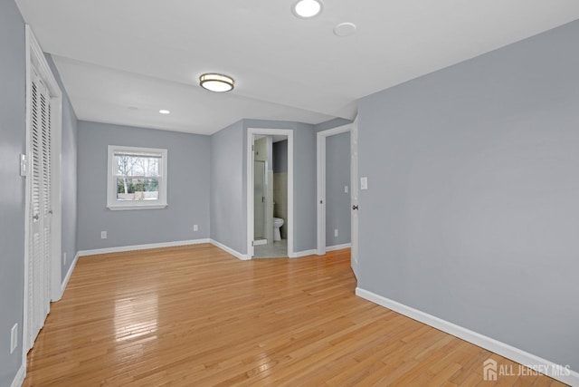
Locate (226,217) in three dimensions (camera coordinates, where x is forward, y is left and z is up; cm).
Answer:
(516, 117, -46)

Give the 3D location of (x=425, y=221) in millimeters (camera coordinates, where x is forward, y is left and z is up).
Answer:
(2471, -1218, -251)

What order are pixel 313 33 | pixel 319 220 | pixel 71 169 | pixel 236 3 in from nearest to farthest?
pixel 236 3
pixel 313 33
pixel 71 169
pixel 319 220

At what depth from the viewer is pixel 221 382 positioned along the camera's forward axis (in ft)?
5.48

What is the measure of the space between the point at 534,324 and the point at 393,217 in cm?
125

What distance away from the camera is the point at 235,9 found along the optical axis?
1.62 meters

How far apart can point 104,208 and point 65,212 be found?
176 cm

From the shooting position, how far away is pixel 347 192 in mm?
5375

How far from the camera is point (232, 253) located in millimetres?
4879

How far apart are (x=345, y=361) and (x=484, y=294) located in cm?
118

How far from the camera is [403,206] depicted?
265 centimetres

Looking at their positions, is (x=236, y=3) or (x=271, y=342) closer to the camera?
(x=236, y=3)

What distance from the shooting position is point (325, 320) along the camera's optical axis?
248 cm

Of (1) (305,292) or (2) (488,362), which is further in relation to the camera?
(1) (305,292)

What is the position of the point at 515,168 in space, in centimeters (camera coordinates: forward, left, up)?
(194, -158, 18)

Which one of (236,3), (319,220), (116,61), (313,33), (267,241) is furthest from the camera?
(267,241)

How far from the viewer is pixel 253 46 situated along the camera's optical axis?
205 cm

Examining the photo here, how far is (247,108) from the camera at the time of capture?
3.91 m

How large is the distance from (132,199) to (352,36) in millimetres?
4940

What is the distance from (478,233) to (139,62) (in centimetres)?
304

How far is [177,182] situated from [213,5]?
14.8 ft

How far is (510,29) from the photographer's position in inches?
70.7
